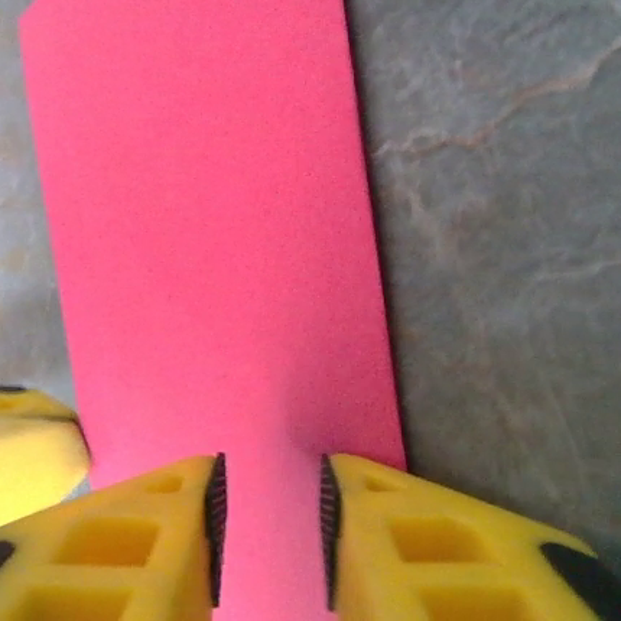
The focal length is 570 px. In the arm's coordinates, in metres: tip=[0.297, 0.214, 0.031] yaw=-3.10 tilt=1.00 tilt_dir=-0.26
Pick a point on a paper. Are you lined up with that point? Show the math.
Paper: pixel (211, 218)
Spot straight below the gripper: (306, 470)
Error right in the image ≈ -0.026 m
Error up in the image ≈ 0.041 m
Image right, in the arm's axes = (cos(yaw), sin(yaw)) = (cos(-3.10), sin(-3.10)) = (-0.999, -0.042)
Image up, in the arm's axes = (-sin(yaw), cos(yaw)) = (0.042, -0.999)
Move = error right * image right + error up * image up = -0.026 * (-0.999, -0.042) + 0.041 * (0.042, -0.999) = (0.028, -0.040) m
Goal = tip + move = (0.297, 0.214) + (0.028, -0.040) = (0.325, 0.174) m
Distance to move = sqrt(0.028^2 + (-0.040)^2) = 0.049 m
Lined up (within 0.02 m)? 0.049 >= 0.02, so no
